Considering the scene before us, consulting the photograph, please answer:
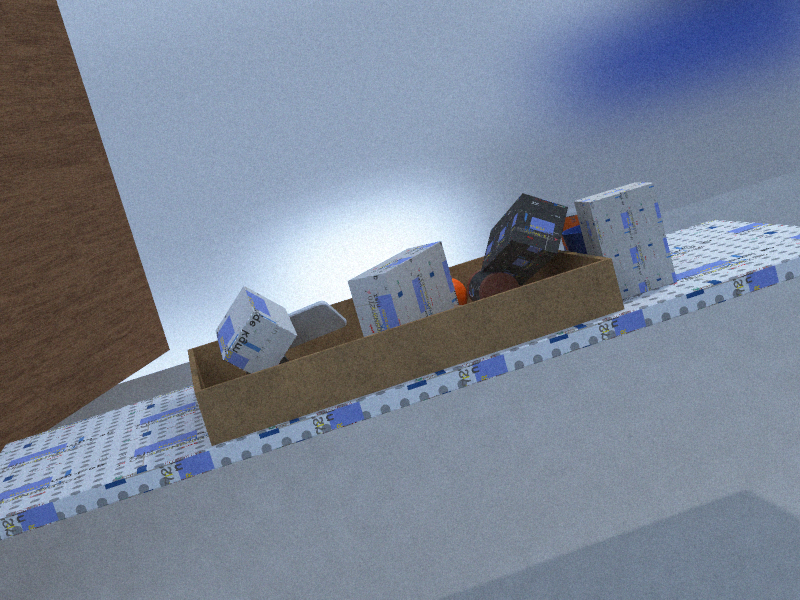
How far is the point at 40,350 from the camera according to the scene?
213.88 inches

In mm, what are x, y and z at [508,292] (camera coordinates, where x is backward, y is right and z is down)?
(-1550, 149, -10)

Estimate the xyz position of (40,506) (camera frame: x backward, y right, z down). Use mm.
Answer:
(-1444, -460, 264)

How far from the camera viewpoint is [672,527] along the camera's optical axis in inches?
90.66

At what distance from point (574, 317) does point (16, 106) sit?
15.839 ft

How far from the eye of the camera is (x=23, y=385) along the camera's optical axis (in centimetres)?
522.8

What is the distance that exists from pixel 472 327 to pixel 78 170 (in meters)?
5.08

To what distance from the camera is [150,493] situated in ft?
12.15

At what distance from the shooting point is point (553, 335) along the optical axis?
1.55 meters

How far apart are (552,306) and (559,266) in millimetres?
226

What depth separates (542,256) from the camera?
1.67 m

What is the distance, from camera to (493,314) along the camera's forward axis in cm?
154.9

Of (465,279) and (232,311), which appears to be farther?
(465,279)

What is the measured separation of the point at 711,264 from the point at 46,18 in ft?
17.67

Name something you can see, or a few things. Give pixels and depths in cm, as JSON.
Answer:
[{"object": "box", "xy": [255, 332], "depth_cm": 154.6}]

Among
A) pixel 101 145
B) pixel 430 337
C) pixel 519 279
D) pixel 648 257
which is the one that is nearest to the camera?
pixel 430 337

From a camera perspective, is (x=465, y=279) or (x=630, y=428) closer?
(x=465, y=279)

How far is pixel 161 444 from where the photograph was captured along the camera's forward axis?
1.58 metres
